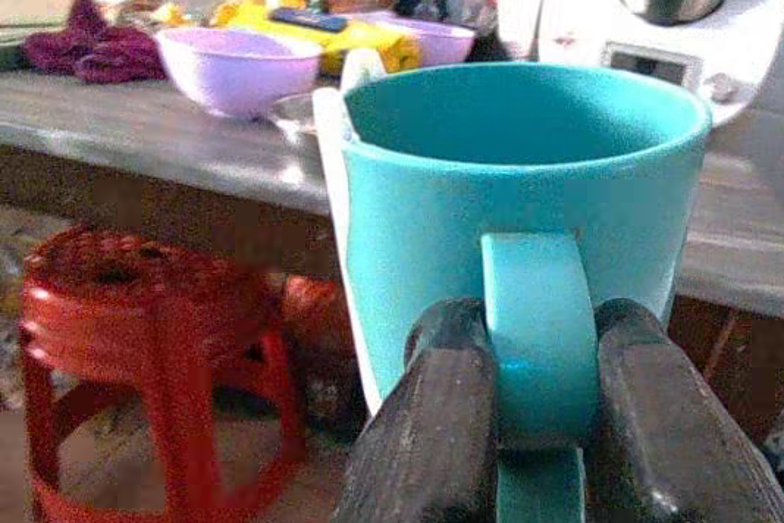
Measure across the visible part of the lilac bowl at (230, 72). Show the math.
Real span ≈ 13.2 cm
Edge pixels: (168, 72), (316, 72)
Span in the image = 316 − 168 = 148 px
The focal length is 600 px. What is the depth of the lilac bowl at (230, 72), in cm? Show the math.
Depth = focal length × real span ÷ span in the image = 600 × 13.2 ÷ 148 = 53.5 cm
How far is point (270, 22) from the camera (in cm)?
75.7
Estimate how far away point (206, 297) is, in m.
0.77
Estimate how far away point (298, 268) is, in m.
0.52
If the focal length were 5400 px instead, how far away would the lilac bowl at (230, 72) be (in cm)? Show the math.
Depth = focal length × real span ÷ span in the image = 5400 × 13.2 ÷ 148 = 481.6 cm
